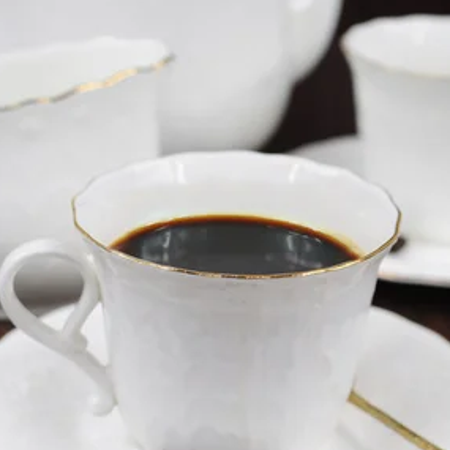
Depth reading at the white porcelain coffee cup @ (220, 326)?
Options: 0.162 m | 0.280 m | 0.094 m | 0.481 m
0.481 m

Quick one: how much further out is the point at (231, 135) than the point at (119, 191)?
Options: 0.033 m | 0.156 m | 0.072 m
0.156 m

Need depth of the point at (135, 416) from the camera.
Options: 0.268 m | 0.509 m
0.509 m

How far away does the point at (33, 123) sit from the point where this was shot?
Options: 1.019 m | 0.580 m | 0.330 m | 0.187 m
0.580 m

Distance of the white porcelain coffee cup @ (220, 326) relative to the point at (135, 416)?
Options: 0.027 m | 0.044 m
0.044 m

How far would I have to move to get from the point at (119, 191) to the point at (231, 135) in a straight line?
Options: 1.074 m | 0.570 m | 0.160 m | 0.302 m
0.160 m

